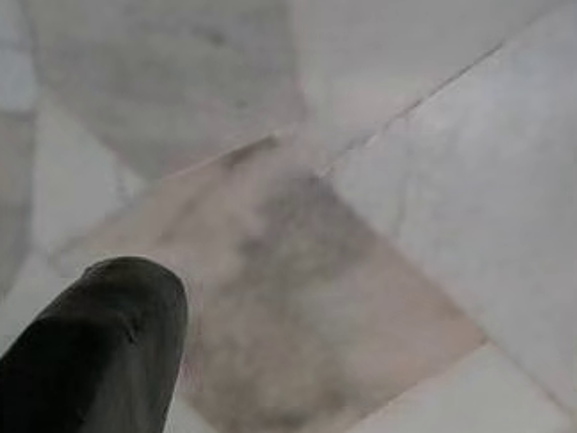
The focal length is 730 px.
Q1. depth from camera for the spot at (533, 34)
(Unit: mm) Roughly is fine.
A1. 604

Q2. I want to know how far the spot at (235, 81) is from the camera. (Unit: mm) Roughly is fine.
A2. 727

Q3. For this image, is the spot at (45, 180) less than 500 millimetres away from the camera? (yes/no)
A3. no

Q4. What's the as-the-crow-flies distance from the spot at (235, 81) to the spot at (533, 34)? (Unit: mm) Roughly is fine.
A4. 291

